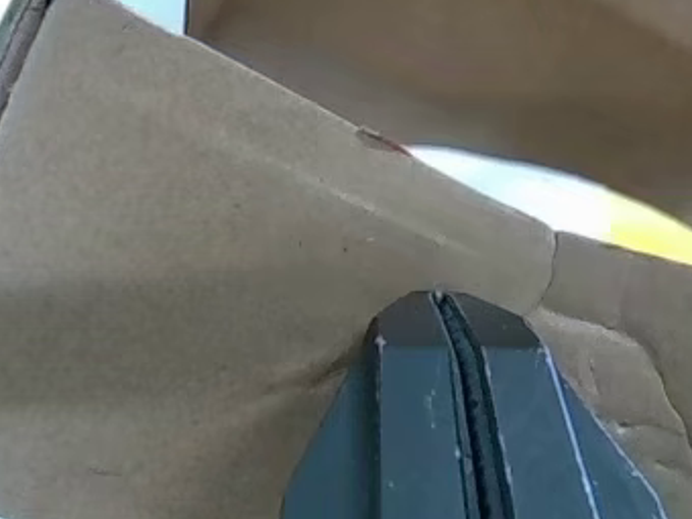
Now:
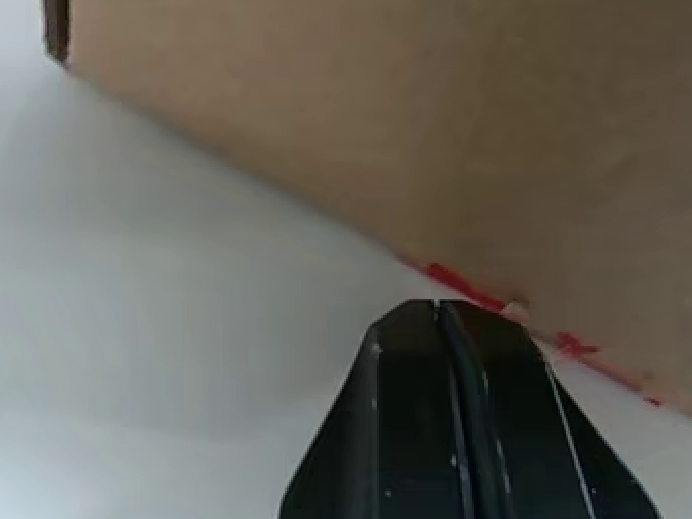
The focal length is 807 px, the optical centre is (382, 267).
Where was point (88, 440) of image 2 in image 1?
out of view
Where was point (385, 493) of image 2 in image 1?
on the gripper
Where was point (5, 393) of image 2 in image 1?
out of view
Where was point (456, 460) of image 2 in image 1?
on the gripper
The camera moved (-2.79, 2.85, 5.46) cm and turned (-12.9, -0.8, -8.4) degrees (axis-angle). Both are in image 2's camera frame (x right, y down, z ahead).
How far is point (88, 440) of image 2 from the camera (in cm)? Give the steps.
Same point in image 1: out of view, so can't triangulate
Depth by eye ≈ 8.8 cm
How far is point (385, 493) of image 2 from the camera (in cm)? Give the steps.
Same point in image 1: it moves with the camera, so can't triangulate
Depth by eye ≈ 6.1 cm
